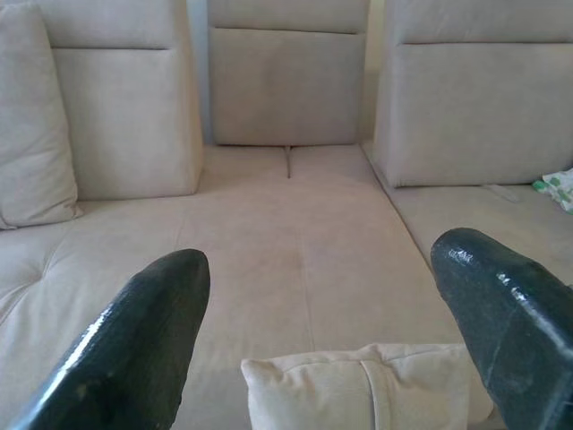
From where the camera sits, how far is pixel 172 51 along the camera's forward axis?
94.1 cm

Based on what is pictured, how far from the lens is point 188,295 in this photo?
0.082 m

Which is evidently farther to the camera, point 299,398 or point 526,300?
point 299,398

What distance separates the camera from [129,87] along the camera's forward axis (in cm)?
94.2

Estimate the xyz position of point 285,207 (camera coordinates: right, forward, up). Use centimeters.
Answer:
(-1.6, 99.5, 2.5)

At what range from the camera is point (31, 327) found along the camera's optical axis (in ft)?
2.224

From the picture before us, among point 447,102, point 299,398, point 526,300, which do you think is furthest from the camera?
point 447,102

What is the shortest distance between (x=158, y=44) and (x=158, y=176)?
34.2cm

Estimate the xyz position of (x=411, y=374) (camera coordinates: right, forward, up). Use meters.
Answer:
(0.149, 0.454, -0.195)

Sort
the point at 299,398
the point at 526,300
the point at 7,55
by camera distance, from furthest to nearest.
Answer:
the point at 7,55 > the point at 299,398 > the point at 526,300

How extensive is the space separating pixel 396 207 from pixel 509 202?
12.35 inches

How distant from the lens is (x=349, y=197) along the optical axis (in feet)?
3.446

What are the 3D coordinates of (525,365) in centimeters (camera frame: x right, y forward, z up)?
(4.2, 6.6, -2.7)

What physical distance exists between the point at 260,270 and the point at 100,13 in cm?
74.1

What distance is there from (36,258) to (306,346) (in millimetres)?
650

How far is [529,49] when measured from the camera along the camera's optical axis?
100.2 cm

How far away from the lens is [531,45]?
100.4cm

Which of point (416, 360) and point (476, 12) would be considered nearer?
point (416, 360)

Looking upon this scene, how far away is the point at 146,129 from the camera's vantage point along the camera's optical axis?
96.9 cm

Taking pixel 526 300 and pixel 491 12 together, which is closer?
pixel 526 300

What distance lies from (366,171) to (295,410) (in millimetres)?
903

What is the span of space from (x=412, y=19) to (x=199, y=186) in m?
0.742

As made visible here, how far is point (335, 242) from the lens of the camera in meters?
0.882
